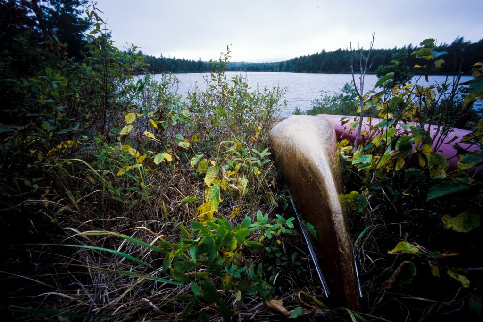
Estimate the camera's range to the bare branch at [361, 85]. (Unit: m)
1.46 m
